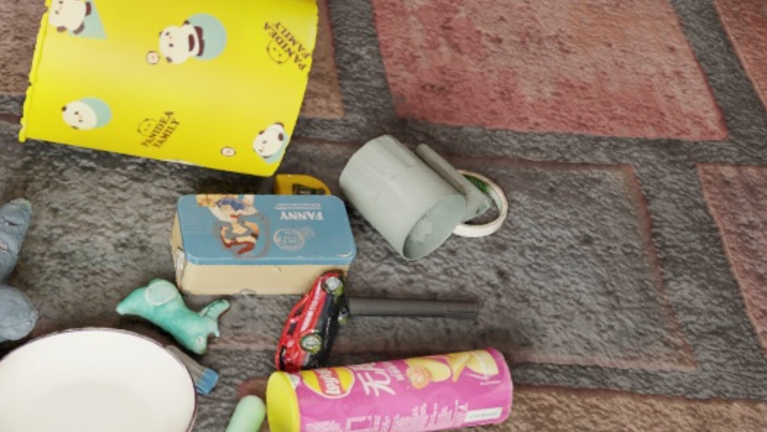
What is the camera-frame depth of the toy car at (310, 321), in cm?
124.5
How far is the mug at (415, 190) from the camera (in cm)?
135.8
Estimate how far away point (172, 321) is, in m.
1.236
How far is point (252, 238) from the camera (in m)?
1.269
